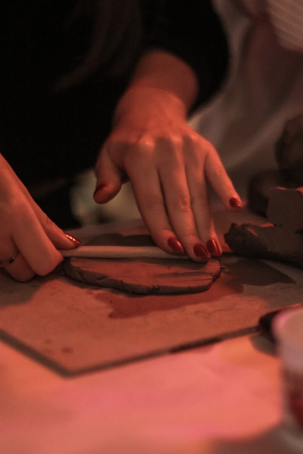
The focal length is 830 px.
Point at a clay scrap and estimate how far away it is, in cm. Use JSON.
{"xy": [142, 270], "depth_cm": 83.0}
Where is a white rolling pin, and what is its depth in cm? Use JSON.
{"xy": [119, 253], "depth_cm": 85.8}
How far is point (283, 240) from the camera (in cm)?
86.3
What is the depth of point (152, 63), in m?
1.094
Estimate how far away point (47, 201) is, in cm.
116.7
